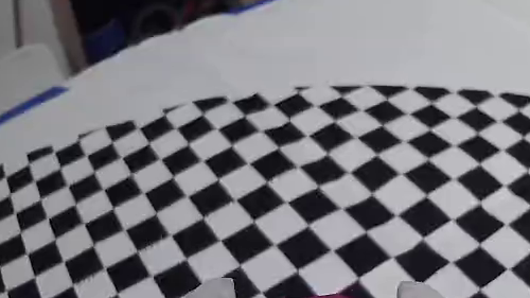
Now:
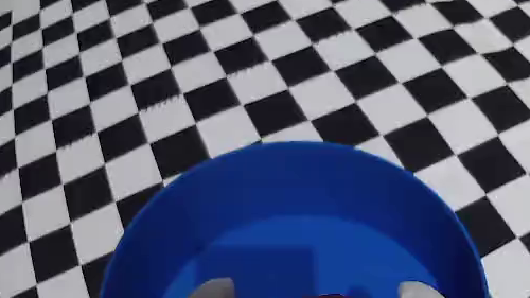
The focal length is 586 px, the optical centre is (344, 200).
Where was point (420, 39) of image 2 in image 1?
[291, 204]
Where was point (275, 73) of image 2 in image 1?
[174, 248]
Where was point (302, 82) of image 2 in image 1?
[196, 254]
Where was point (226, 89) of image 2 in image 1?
[138, 264]
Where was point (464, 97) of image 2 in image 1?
[328, 251]
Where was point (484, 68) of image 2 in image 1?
[346, 222]
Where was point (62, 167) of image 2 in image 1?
out of view
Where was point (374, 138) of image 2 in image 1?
[255, 296]
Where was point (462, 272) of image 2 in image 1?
out of view
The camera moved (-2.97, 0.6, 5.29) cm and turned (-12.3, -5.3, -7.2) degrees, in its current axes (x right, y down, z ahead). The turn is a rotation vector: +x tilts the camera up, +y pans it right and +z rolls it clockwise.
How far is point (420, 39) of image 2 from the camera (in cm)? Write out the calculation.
In image 1: (291, 204)
Lens distortion: too large to triangulate
Estimated depth ~ 25.0 cm
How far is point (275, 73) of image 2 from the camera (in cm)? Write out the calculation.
In image 1: (174, 248)
Lens distortion: too large to triangulate
Estimated depth ~ 24.2 cm
